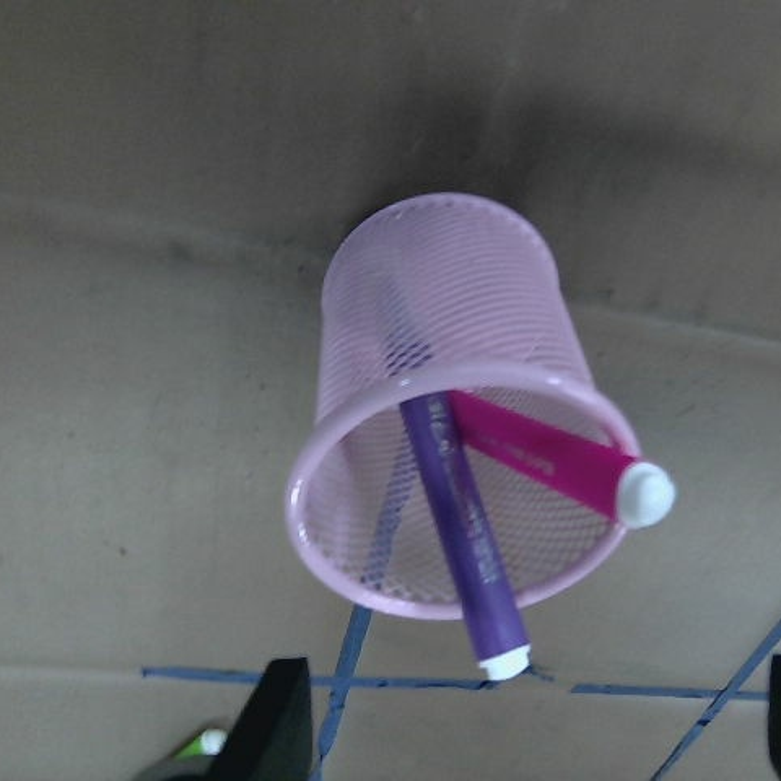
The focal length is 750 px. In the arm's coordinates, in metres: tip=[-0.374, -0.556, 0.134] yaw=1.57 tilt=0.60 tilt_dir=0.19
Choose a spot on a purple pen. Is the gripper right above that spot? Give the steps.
Purple pen: pixel (500, 641)
Going straight down, the gripper lands at: (500, 467)
Error right in the image ≈ -0.006 m
Error up in the image ≈ -0.023 m
Image right, in the arm's axes = (cos(yaw), sin(yaw)) = (cos(1.57), sin(1.57)) = (0.001, 1.000)
Image up, in the arm's axes = (-sin(yaw), cos(yaw)) = (-1.000, 0.001)
Move = error right × image right + error up × image up = -0.006 × (0.001, 1.000) + (-0.023) × (-1.000, 0.001) = (0.023, -0.006) m
Target = tip + move = (-0.374, -0.556) + (0.023, -0.006) = (-0.351, -0.562) m
Length of the move = √(0.023² + (-0.006)²) = 0.024 m
Lined up (within 0.02 m)? 0.024 ≥ 0.02, so no
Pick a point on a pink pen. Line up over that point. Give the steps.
Pink pen: pixel (622, 487)
Going straight down, the gripper lands at: (500, 467)
Error right in the image ≈ 0.021 m
Error up in the image ≈ 0.026 m, ignoring height (the point only appears below the landing spot because of the viewpoint)
Image right, in the arm's axes = (cos(yaw), sin(yaw)) = (cos(1.57), sin(1.57)) = (0.001, 1.000)
Image up, in the arm's axes = (-sin(yaw), cos(yaw)) = (-1.000, 0.001)
Move = error right × image right + error up × image up = 0.021 × (0.001, 1.000) + 0.026 × (-1.000, 0.001) = (-0.026, 0.021) m
Target = tip + move = (-0.374, -0.556) + (-0.026, 0.021) = (-0.400, -0.535) m
Length of the move = √((-0.026)² + 0.021²) = 0.033 m
Lined up already (within 0.02 m)? 0.033 ≥ 0.02, so no
